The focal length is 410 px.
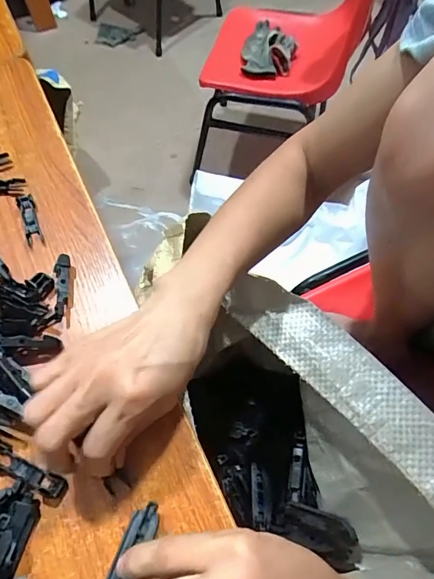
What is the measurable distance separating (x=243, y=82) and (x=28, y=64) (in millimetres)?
640

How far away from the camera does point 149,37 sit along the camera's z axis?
1.73m

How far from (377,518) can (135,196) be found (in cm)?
105.8

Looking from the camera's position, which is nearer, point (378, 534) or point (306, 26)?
point (378, 534)

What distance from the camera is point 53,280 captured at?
0.34 metres

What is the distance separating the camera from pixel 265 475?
422 millimetres

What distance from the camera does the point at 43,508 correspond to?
0.847ft

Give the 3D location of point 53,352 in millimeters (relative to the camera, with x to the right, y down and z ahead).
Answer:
(-124, 48, 310)

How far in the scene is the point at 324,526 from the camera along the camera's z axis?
1.287ft

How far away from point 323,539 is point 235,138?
1.18 metres

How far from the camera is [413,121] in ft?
0.72

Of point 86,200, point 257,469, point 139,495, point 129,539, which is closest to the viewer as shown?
point 129,539

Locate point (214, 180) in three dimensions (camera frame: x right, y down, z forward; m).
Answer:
(-0.007, -0.276, 1.033)

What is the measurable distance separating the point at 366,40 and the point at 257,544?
1.05m

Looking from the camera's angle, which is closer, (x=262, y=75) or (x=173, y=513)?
(x=173, y=513)

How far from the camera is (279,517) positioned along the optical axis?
1.303 ft

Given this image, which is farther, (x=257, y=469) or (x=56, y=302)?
(x=257, y=469)

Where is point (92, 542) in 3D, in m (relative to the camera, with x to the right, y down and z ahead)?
(-0.076, 0.155, 0.250)

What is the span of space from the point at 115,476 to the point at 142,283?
198 millimetres

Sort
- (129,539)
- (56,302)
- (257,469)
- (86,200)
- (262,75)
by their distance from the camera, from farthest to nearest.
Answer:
(262,75) → (257,469) → (86,200) → (56,302) → (129,539)

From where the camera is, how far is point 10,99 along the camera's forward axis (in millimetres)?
449

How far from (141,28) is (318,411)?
6.120 ft

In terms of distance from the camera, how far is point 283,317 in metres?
0.38
